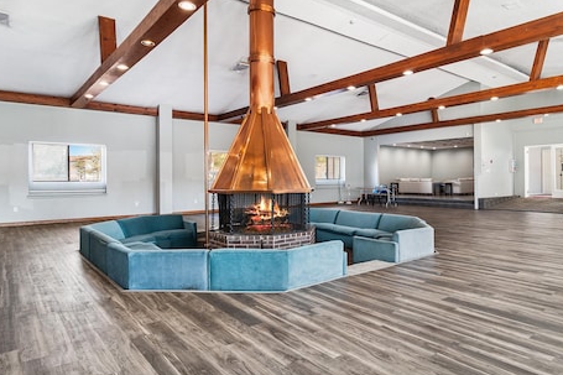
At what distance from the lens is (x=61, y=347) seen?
9.44 feet

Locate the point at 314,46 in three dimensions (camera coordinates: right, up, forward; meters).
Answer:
(0.78, 3.20, 8.58)

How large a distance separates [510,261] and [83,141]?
10253mm

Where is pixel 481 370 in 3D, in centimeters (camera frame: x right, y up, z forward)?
(121, -110, 221)

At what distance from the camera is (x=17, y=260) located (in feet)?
19.4

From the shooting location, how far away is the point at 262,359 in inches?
99.2

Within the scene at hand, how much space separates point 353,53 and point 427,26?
2.77m

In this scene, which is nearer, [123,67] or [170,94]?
[123,67]

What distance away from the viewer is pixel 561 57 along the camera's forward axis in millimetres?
7970

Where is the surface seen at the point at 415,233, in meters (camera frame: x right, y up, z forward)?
(1.90, -0.65, 5.25)

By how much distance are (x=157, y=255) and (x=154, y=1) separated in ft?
14.4

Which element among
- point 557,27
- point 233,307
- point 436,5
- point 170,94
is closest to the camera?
point 233,307

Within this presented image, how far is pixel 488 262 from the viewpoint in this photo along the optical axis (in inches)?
193

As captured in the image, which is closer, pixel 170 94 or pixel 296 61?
pixel 296 61

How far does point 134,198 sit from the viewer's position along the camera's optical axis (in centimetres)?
1129

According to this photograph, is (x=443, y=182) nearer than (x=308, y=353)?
No

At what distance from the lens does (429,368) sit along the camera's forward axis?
2.28m

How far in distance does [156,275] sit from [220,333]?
57.2 inches

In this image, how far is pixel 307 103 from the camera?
12230 mm

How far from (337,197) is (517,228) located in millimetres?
8278

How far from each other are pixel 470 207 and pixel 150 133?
35.4 feet

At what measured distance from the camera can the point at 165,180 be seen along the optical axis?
11347 millimetres

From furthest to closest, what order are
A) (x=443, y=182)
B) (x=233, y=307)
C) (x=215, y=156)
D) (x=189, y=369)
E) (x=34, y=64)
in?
(x=443, y=182) > (x=215, y=156) > (x=34, y=64) > (x=233, y=307) > (x=189, y=369)
